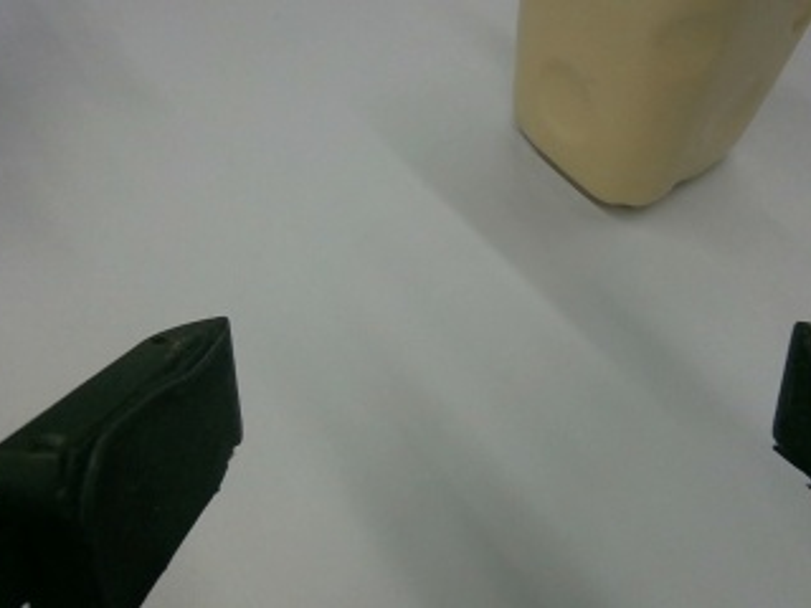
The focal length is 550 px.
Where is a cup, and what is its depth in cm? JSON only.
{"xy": [650, 87], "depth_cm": 17.4}
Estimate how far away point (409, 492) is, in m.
0.180
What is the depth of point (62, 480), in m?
0.053
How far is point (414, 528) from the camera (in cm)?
17.4
